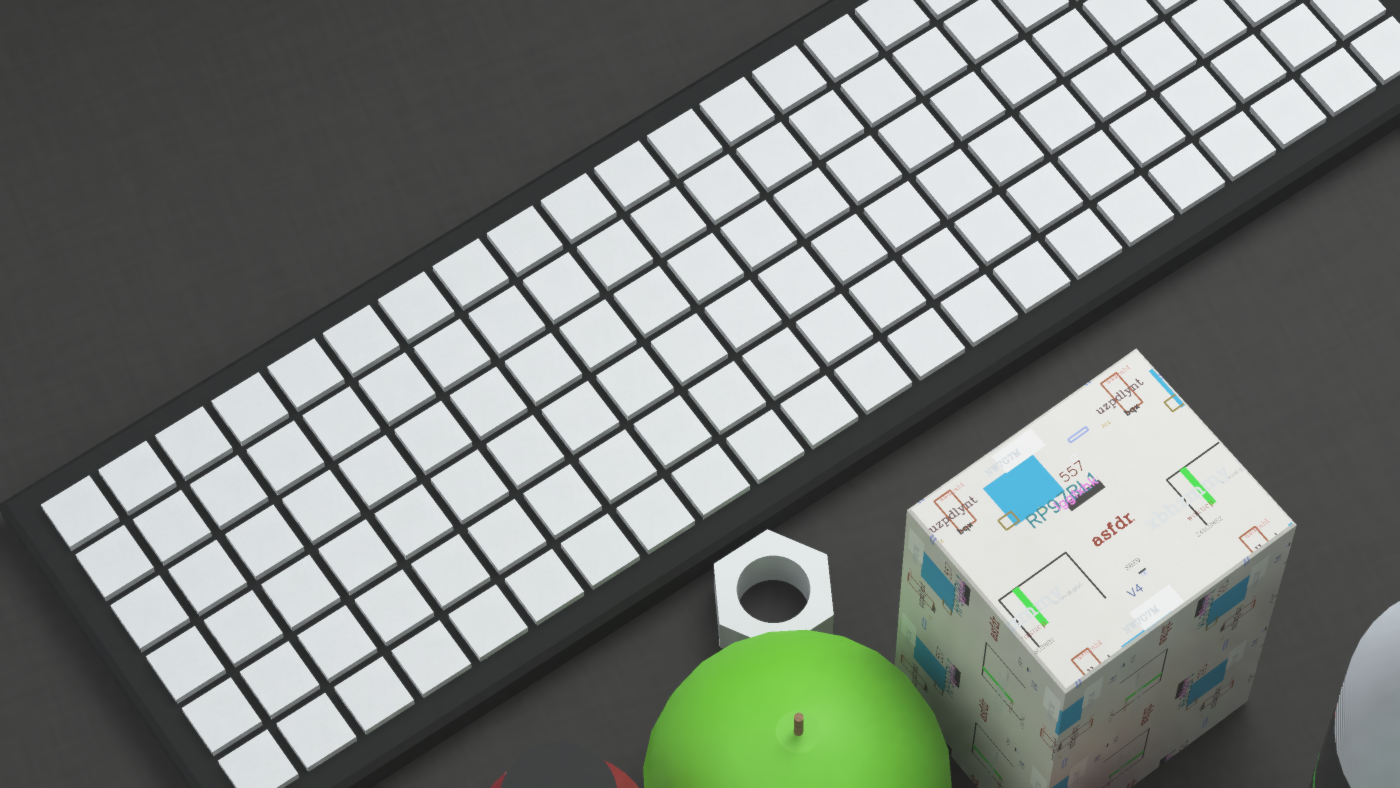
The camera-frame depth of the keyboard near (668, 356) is 120.9 cm.
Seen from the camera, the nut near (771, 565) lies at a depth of 118.7 cm.
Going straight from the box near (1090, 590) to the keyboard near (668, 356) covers 19.2 cm.
